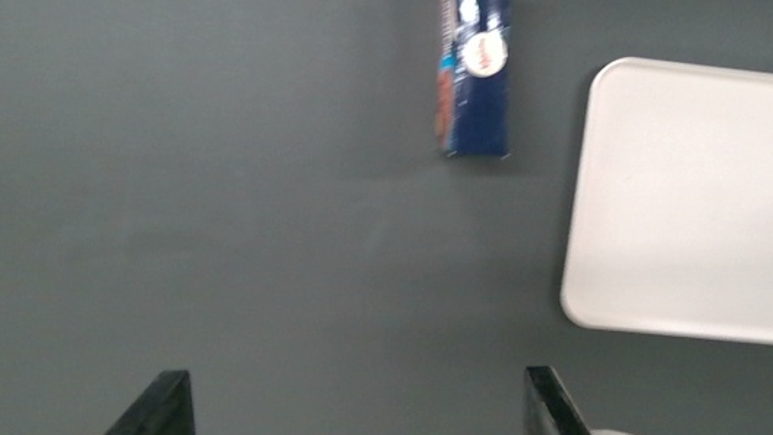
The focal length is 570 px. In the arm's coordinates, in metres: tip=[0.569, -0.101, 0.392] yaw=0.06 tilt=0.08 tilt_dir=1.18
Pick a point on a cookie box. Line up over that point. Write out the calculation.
Cookie box: pixel (480, 51)
Going straight down, the gripper lands at: (365, 205)
Error right in the image ≈ 0.097 m
Error up in the image ≈ 0.133 m
Image right, in the arm's axes = (cos(yaw), sin(yaw)) = (cos(0.06), sin(0.06)) = (0.998, 0.060)
Image up, in the arm's axes = (-sin(yaw), cos(yaw)) = (-0.060, 0.998)
Move = error right · image right + error up · image up = 0.097 · (0.998, 0.060) + 0.133 · (-0.060, 0.998) = (0.089, 0.139) m
Target = tip + move = (0.569, -0.101) + (0.089, 0.139) = (0.658, 0.038) m
Distance to move = √(0.089² + 0.139²) = 0.165 m
Lined up to begin with (within 0.02 m)? 0.165 ≥ 0.02, so no
